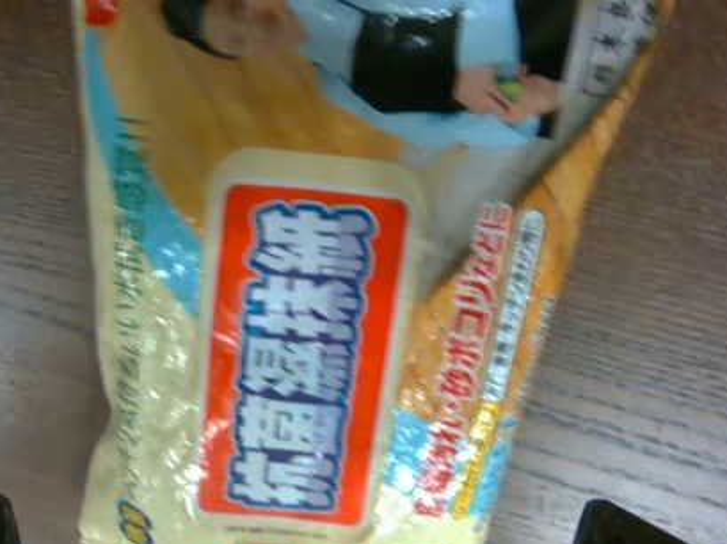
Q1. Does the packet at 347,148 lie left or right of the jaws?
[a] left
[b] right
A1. b

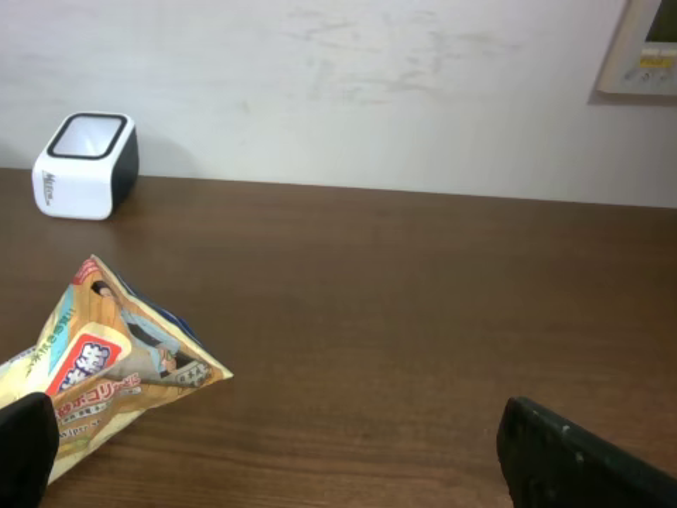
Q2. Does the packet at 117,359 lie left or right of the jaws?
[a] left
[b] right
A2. a

